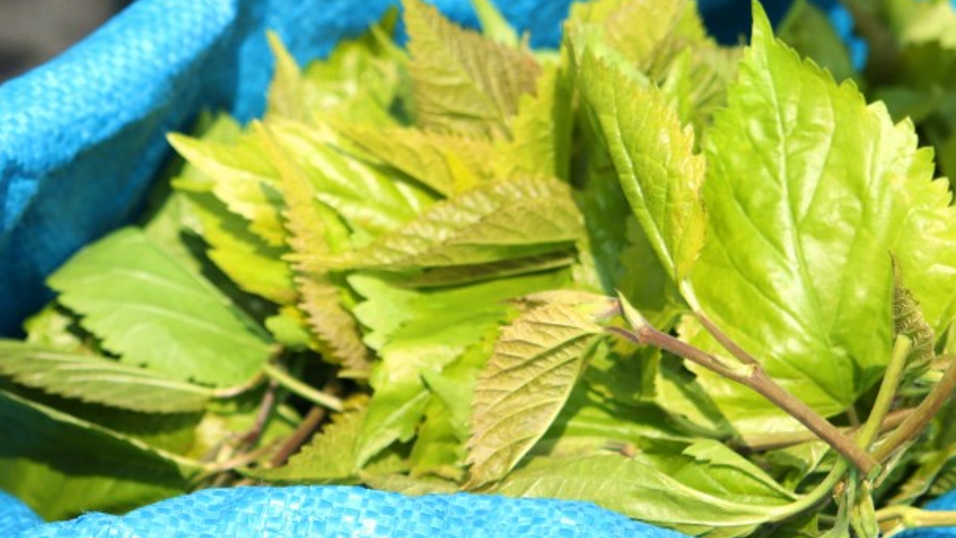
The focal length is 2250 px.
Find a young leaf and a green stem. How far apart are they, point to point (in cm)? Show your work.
Young leaf: pixel (818, 222), depth: about 65.5 cm
Green stem: pixel (753, 383), depth: about 61.3 cm
Gap across the image: about 4.9 cm
Depth gap = 65.5 - 61.3 = 4.2 cm
Total distance = sqrt(gap across the image^2 + depth gap^2) = sqrt(4.9^2 + 4.2^2) = 6.5 cm
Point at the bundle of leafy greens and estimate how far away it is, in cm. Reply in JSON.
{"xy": [642, 266], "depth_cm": 66.6}
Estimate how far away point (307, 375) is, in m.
0.742
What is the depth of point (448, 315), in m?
0.696
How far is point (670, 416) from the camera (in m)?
0.665
